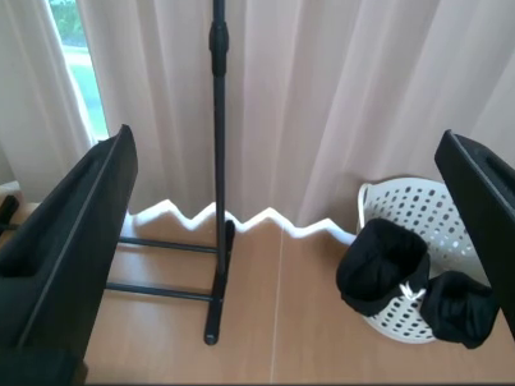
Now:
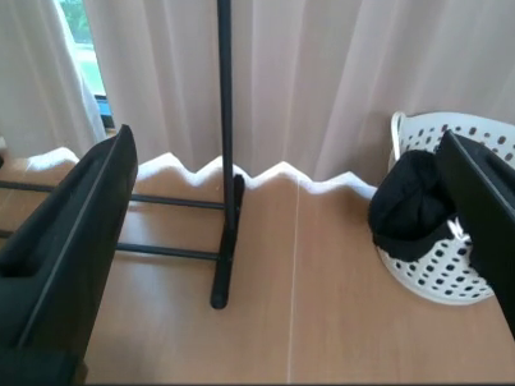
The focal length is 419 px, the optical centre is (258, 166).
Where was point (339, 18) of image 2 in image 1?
[316, 104]
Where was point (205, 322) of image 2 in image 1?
[198, 356]
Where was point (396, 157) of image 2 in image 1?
[361, 225]
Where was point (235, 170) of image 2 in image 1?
[227, 215]
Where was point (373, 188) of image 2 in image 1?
[348, 236]
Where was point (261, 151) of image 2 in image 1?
[250, 199]
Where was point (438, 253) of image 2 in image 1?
[396, 305]
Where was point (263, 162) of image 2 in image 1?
[252, 209]
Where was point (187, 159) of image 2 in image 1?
[183, 204]
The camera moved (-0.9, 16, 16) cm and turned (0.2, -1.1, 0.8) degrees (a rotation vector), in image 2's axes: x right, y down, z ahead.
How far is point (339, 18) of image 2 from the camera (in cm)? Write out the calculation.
Same point in image 1: (316, 104)
Lens distortion: small
Without the rotation = (316, 104) rotated by (-0.2, 1.1, -0.8) degrees = (323, 104)
Shift in y = 104 - 18 = 86 px
Pixels from centre = 104 - 166 = -62 px
Depth = (focal length * move down - pixels from centre * move ahead) / shift = (419 * 16 - (-62) * 16) / 86 = (6704 - (-992)) / 86 = 7696 / 86 = 89.5 cm
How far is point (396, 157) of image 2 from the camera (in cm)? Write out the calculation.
Same point in image 1: (361, 225)
Lens distortion: small
Without the rotation = (361, 225) rotated by (-0.2, 1.1, -0.8) degrees = (370, 225)
Shift in y = 225 - 157 = 68 px
Pixels from centre = 225 - 166 = 59 px
Depth = (focal length * move down - pixels from centre * move ahead) / shift = (419 * 16 - 59 * 16) / 68 = (6704 - 944) / 68 = 5760 / 68 = 84.7 cm
